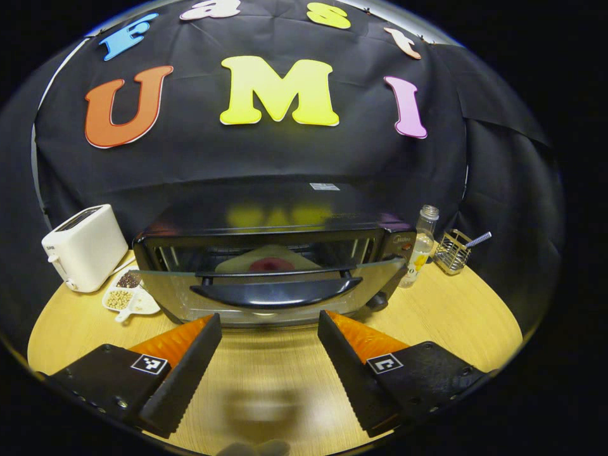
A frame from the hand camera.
<question>Quick one: pixel (291, 166) or pixel (351, 205), which is farther out from the camera?</question>
<answer>Pixel (291, 166).</answer>
<question>How far does pixel (234, 203) lie from the point of view of this shot in centimeters?</question>
<answer>24.6cm.</answer>
<question>Give the depth of pixel (284, 256) relative to the camera. I need it in centimeters.</question>
<answer>32.8cm.</answer>
